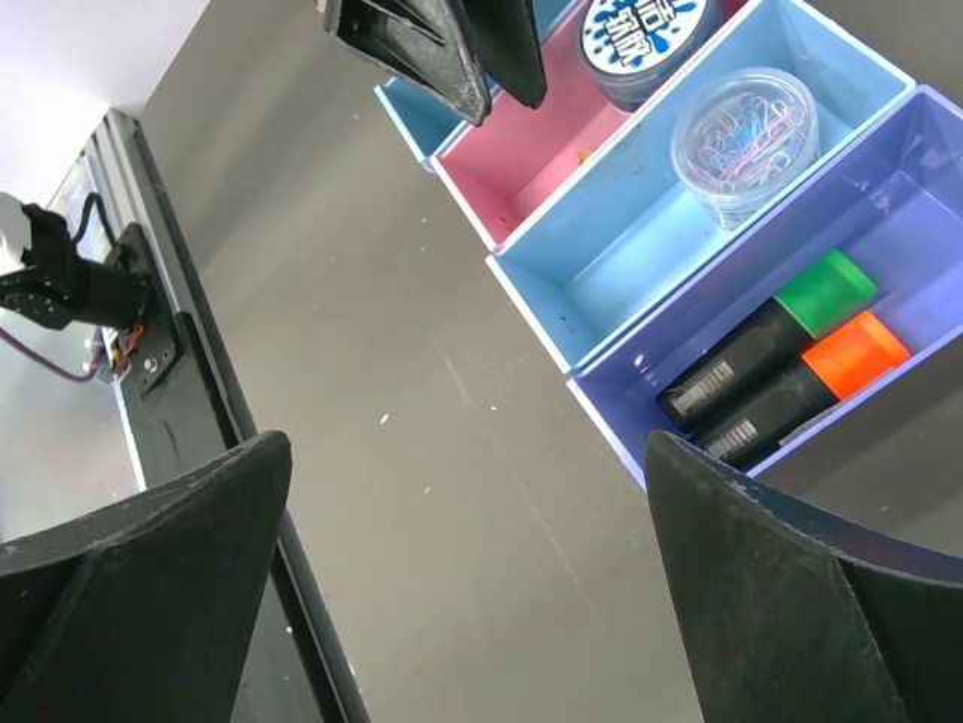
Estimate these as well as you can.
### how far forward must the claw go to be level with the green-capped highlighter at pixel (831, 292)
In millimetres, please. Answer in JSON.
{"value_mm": 109}

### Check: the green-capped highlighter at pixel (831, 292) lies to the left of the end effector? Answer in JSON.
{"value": false}

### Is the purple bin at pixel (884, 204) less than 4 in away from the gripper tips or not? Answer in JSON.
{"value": false}

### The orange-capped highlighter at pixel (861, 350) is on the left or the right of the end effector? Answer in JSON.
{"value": "right"}

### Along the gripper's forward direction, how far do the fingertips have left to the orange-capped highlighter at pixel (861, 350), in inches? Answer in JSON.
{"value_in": 3.4}

